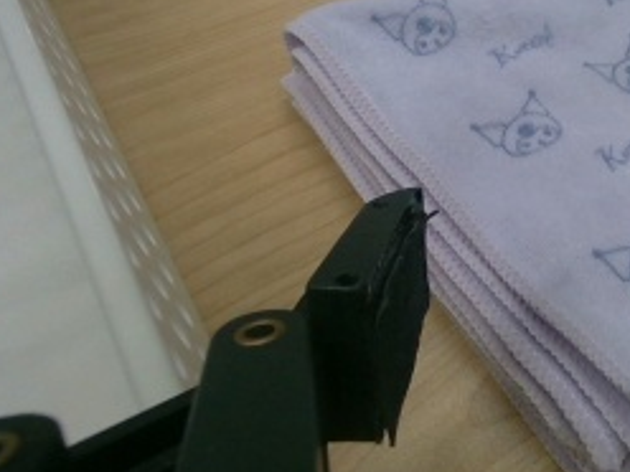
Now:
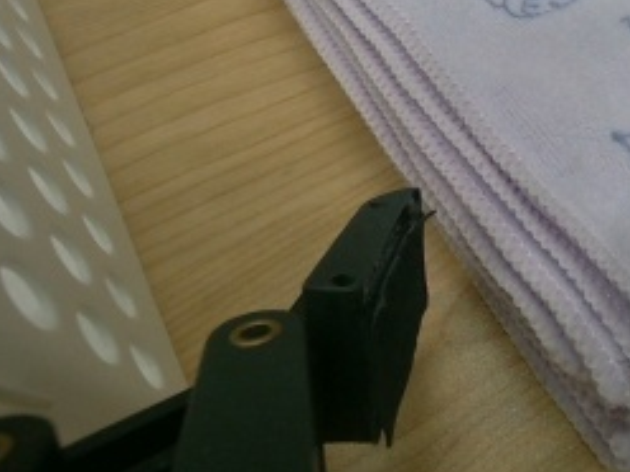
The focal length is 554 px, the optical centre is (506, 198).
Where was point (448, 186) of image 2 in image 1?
[468, 301]
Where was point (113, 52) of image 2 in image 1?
[182, 190]
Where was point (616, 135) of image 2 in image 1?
[596, 253]
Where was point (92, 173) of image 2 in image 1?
[184, 302]
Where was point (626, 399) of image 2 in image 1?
[614, 465]
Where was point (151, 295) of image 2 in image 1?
hidden
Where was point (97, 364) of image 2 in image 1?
hidden
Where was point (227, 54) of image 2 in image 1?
[276, 186]
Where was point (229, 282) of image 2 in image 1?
hidden
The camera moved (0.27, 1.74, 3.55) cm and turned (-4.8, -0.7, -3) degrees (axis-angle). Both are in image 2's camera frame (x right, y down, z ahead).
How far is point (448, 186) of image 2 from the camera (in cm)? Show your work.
Match in image 1: (468, 301)
Lens distortion: small
With the camera's turn undone = (468, 301) rotated by (4.8, 0.7, 3) degrees = (471, 252)
Parallax in y = 252 - 186 = 66 px
Pixels from centre = 252 - 198 = 54 px
Depth = (focal length * move down - pixels from centre * move ahead) / parallax = (554 * 1.74 - 54 * 3.55) / 66 = (963.96 - 191.7) / 66 = 772.26 / 66 = 11.7 cm
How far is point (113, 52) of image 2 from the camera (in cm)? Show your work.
Match in image 1: (182, 190)
Lens distortion: small
With the camera's turn undone = (182, 190) rotated by (4.8, 0.7, 3) degrees = (191, 127)
Parallax in x = 191 - 113 = 78 px
Pixels from centre = 191 - 506 = -315 px
Depth = (focal length * move right - pixels from centre * move ahead) / parallax = (554 * 0.27 - (-315) * 3.55) / 78 = (149.58 - (-1118.25)) / 78 = 1267.83 / 78 = 16.3 cm
